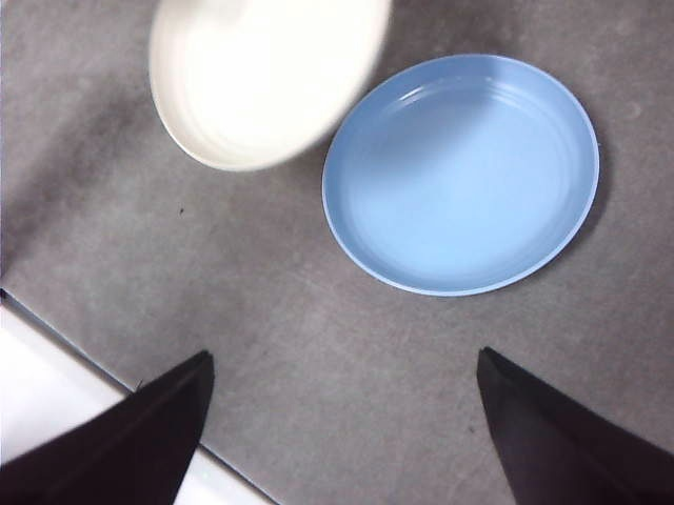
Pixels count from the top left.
At what distance from the camera does pixel <546, 331> appear? No need to be exact. Tell me briefly.
About 32cm.

what depth is pixel <512, 410> at
No need to be exact. Tell me briefly.
10cm, roughly.

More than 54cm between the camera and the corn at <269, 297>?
I can't spot any corn.

